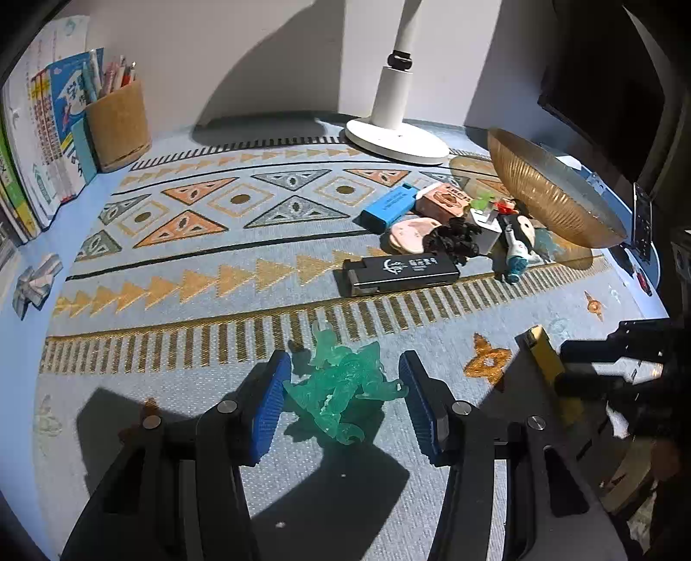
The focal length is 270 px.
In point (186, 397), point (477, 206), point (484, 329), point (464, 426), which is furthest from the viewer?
point (477, 206)

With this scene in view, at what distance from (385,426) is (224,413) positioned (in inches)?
3.11

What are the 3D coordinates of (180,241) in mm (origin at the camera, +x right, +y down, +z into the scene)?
(-125, -36, 175)

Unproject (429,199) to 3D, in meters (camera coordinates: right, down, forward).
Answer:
(0.077, -0.079, 0.219)

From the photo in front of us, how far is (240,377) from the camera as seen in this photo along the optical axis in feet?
0.404

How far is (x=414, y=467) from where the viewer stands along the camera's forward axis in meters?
0.105

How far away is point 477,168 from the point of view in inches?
13.94

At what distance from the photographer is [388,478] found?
101 millimetres

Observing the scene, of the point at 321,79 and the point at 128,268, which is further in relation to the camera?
the point at 321,79

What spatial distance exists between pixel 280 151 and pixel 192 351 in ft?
0.836

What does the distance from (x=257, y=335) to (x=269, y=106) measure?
38.2 centimetres

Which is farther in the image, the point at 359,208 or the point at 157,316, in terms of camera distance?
the point at 359,208

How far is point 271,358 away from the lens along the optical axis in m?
0.111

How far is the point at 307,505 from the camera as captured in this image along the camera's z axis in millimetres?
88

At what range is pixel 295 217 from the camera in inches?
8.13

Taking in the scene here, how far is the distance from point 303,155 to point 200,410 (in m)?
0.282

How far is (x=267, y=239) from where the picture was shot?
0.187 meters

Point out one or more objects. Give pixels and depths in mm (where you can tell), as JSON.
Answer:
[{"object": "pink box", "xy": [447, 199], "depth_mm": 224}, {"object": "pen cup", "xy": [119, 125]}, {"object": "gold bowl", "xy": [549, 190], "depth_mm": 205}, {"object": "blue box", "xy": [389, 205], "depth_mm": 214}, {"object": "patterned cloth", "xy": [173, 268], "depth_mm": 159}, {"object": "black case", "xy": [400, 270], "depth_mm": 168}]
